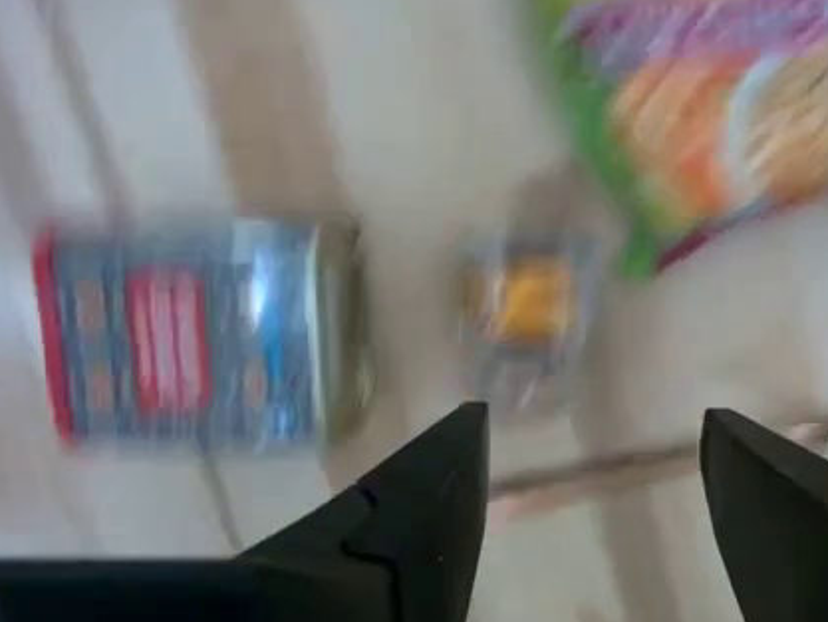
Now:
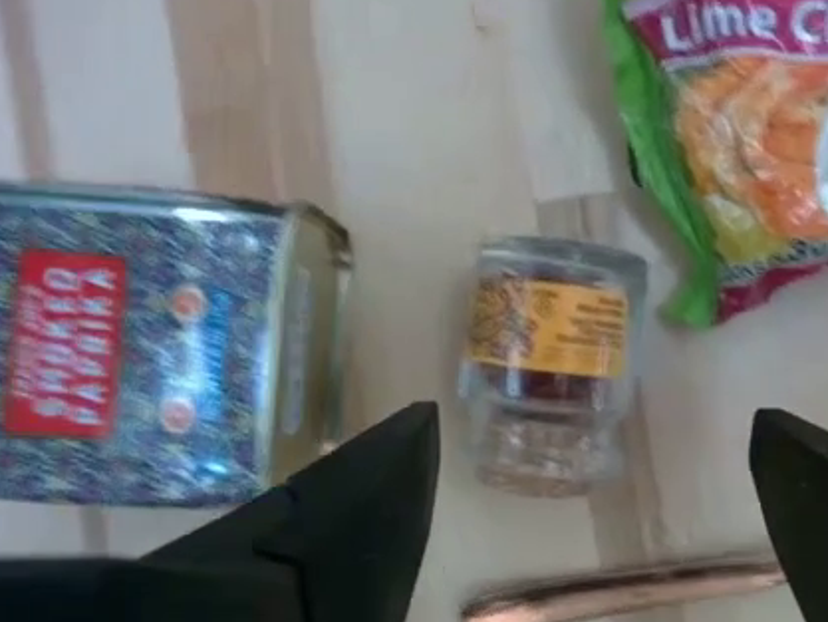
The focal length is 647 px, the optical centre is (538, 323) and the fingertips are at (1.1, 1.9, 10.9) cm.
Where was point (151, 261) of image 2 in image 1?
[218, 276]
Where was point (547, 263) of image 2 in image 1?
[513, 244]
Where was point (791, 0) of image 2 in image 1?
[693, 7]
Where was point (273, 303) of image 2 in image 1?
[309, 298]
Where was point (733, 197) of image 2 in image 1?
[661, 175]
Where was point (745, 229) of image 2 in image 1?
[673, 199]
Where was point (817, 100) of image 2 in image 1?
[721, 90]
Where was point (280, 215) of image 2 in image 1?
[307, 233]
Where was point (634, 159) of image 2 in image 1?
[584, 143]
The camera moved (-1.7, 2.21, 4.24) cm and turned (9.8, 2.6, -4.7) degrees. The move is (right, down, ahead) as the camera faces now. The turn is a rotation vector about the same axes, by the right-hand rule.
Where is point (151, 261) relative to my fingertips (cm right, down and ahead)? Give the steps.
In image 1: (218, 276)
Lens distortion: small
With the camera's turn undone = (218, 276) rotated by (-9.8, -2.6, 4.7) degrees = (182, 359)
Shift in y = 359 - 261 = 98 px
Pixels from centre = 359 - 323 = 36 px
Depth = (focal length * move down - pixels from centre * move ahead) / shift = (647 * 2.21 - 36 * 4.24) / 98 = (1429.87 - 152.64) / 98 = 1277.23 / 98 = 13.0 cm
Right of the camera = (x - centre x) * depth / focal length = (151 - 538) * 13.0 / 647 = -7.8 cm
Down from the camera = (y - centre y) * depth / focal length = (261 - 323) * 13.0 / 647 = -1.2 cm
Offset = (right, down, depth) - fingertips = (-7.8, -1.2, 13.0) - (1.1, 1.9, 10.9) = (-8.9, -3.1, 2.1) cm
Would the fingertips close on that exact spot? no
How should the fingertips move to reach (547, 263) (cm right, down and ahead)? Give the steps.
In image 1: (513, 244)
Lens distortion: small
With the camera's turn undone = (513, 244) rotated by (-9.8, -2.6, 4.7) degrees = (486, 352)
Shift in y = 352 - 263 = 89 px
Pixels from centre = 352 - 323 = 29 px
Depth = (focal length * move down - pixels from centre * move ahead) / shift = (647 * 2.21 - 29 * 4.24) / 89 = (1429.87 - 122.96) / 89 = 1306.91 / 89 = 14.7 cm
Right of the camera = (x - centre x) * depth / focal length = (547 - 538) * 14.7 / 647 = 0.2 cm
Down from the camera = (y - centre y) * depth / focal length = (263 - 323) * 14.7 / 647 = -1.4 cm
Offset = (right, down, depth) - fingertips = (0.2, -1.4, 14.7) - (1.1, 1.9, 10.9) = (-0.9, -3.3, 3.8) cm
Would the fingertips close on that exact spot? no
